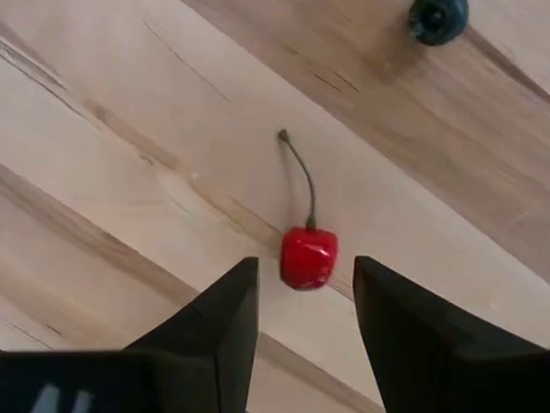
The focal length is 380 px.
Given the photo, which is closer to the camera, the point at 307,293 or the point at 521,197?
the point at 521,197

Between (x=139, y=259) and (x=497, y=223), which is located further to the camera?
(x=139, y=259)

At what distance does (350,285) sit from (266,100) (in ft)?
0.248

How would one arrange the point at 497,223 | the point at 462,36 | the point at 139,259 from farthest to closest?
the point at 139,259 → the point at 497,223 → the point at 462,36

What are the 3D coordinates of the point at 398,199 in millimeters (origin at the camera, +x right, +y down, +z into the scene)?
(42, -2, 129)

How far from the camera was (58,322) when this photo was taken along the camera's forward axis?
166 millimetres

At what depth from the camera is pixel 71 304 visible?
0.162 meters

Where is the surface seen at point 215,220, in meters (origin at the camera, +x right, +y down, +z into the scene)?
(-0.022, 0.005, 0.139)

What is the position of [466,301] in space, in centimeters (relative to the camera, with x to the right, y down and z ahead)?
(7.3, 3.6, 14.2)

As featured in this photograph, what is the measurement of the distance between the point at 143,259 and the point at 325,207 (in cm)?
7.5

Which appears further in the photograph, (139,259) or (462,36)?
(139,259)

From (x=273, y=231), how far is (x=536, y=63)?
0.097 meters

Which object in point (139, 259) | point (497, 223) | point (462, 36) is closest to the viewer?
point (462, 36)

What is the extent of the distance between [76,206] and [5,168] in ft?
0.096

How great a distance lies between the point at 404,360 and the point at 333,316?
8.0 centimetres

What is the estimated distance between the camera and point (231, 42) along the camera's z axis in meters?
0.115

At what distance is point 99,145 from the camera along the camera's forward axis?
0.132 meters

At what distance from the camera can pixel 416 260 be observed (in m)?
0.137

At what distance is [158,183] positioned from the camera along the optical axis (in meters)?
0.135

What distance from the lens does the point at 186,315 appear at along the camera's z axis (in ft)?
0.230

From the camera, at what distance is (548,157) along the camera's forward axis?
0.389 feet

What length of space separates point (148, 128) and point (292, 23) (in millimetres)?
58

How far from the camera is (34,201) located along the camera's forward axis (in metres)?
0.144
